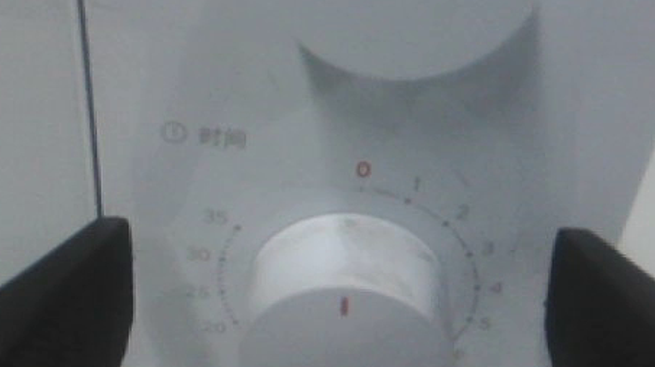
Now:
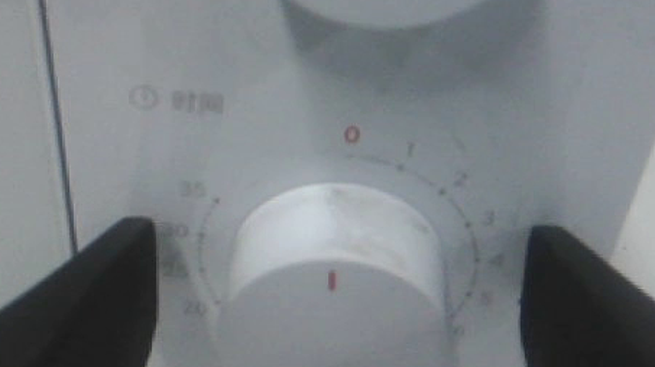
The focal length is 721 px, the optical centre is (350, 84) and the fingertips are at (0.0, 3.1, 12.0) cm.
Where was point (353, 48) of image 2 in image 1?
[366, 93]
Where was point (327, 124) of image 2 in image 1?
[341, 160]
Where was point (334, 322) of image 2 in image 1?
[345, 345]
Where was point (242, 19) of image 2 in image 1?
[265, 64]
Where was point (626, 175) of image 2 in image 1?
[617, 208]
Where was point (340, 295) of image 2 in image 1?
[352, 320]
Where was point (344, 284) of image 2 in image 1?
[355, 309]
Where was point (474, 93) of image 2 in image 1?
[477, 134]
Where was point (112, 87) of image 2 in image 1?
[146, 122]
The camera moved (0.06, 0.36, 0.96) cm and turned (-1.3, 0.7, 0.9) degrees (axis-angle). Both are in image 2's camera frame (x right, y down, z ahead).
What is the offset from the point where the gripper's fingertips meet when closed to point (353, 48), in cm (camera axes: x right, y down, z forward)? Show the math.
Same point in image 1: (366, 93)
Lens distortion: small
Without the rotation = (366, 93) rotated by (1.3, -0.7, -0.9) degrees = (357, 76)
Disparity in y = 76 − 48 = 28 px
Pixels from centre = 76 − 84 = -8 px
Depth = (focal length × move down − pixels from centre × move ahead) ÷ disparity = (721 × 0.36 − (-8) × 0.96) ÷ 28 = (259.56 − (-7.68)) ÷ 28 = 267.24 ÷ 28 = 9.5 cm
Right of the camera = (x − centre x) × depth ÷ focal length = (353 − 350) × 9.5 ÷ 721 = 0.0 cm
Down from the camera = (y − centre y) × depth ÷ focal length = (48 − 84) × 9.5 ÷ 721 = -0.5 cm
From the fingertips = (right, down, depth) − fingertips = (0.0, -0.5, 9.5) − (0.0, 3.1, 12.0) = (0.0, -3.6, -2.5) cm
Would the fingertips close on that exact spot? no
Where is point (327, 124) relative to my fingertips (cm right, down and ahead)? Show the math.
Same point in image 1: (341, 160)
Lens distortion: small
Without the rotation = (341, 160) rotated by (1.3, -0.7, -0.9) degrees = (333, 144)
Disparity in y = 144 − 124 = 20 px
Pixels from centre = 144 − 84 = 60 px
Depth = (focal length × move down − pixels from centre × move ahead) ÷ disparity = (721 × 0.36 − 60 × 0.96) ÷ 20 = (259.56 − 57.6) ÷ 20 = 201.96 ÷ 20 = 10.1 cm
Right of the camera = (x − centre x) × depth ÷ focal length = (327 − 350) × 10.1 ÷ 721 = -0.3 cm
Down from the camera = (y − centre y) × depth ÷ focal length = (124 − 84) × 10.1 ÷ 721 = 0.6 cm
From the fingertips = (right, down, depth) − fingertips = (-0.3, 0.6, 10.1) − (0.0, 3.1, 12.0) = (-0.3, -2.5, -1.9) cm
Would the fingertips close on that exact spot? no
